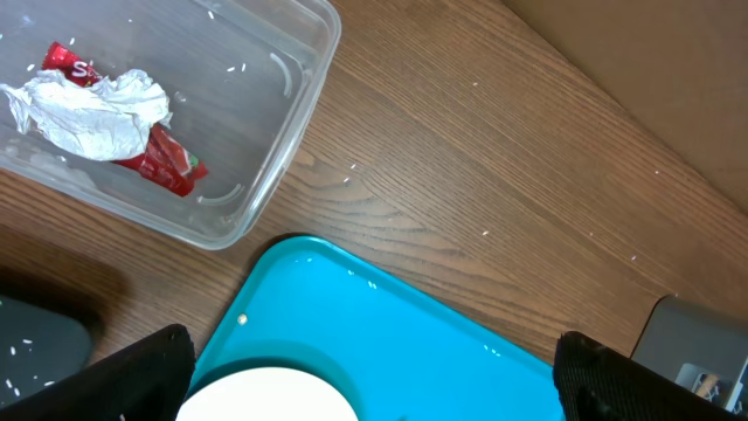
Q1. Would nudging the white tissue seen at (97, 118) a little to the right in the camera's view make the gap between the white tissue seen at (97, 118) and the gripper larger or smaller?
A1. smaller

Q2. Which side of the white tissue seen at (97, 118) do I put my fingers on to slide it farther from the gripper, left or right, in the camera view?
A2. right

